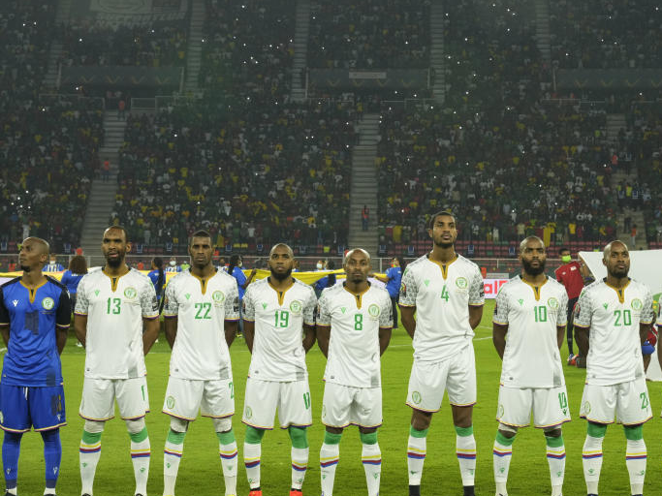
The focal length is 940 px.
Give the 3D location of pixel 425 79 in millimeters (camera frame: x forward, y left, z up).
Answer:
(44148, -4470, 7908)

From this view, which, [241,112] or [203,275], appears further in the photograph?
[241,112]

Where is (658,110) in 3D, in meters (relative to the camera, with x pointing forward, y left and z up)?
(41.48, -14.58, 6.10)

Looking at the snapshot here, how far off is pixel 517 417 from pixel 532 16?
4240 centimetres

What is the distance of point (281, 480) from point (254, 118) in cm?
3446

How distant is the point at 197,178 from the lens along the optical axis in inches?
1537

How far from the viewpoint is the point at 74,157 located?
40.6 metres

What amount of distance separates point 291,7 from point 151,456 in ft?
133

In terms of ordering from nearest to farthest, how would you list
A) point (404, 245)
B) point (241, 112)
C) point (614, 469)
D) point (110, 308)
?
point (110, 308), point (614, 469), point (404, 245), point (241, 112)

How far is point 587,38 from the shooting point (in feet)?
148

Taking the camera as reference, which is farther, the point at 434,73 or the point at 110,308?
the point at 434,73

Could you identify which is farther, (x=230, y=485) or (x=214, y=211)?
(x=214, y=211)

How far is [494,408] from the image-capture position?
12.5m

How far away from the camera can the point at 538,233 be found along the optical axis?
114 feet

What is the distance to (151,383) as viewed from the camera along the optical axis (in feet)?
48.3

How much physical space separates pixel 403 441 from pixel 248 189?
93.1ft

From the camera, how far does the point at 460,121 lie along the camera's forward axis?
135 ft

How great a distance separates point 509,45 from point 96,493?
40248 millimetres

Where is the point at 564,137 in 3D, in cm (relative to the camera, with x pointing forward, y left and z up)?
(4022, -1005, 478)

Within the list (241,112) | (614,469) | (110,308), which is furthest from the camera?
(241,112)

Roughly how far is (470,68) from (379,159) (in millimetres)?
7803

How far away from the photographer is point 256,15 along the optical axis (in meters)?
47.3

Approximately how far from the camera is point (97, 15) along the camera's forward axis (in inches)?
1921
